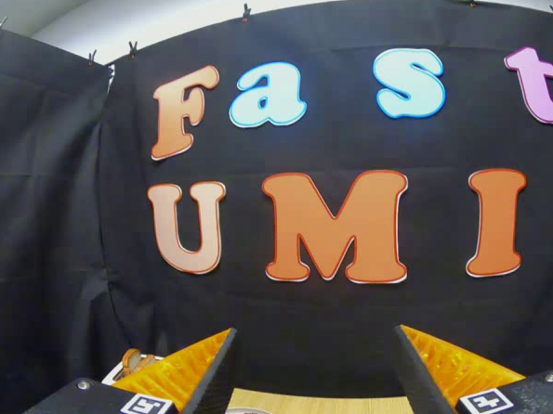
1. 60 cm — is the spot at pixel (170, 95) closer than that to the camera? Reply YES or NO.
NO
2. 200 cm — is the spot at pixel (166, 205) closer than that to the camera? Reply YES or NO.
YES
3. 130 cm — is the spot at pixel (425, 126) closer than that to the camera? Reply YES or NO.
YES
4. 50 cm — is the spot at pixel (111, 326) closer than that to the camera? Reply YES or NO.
NO
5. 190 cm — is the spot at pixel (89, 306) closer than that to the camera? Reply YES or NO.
YES
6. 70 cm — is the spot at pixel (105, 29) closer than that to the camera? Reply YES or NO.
NO
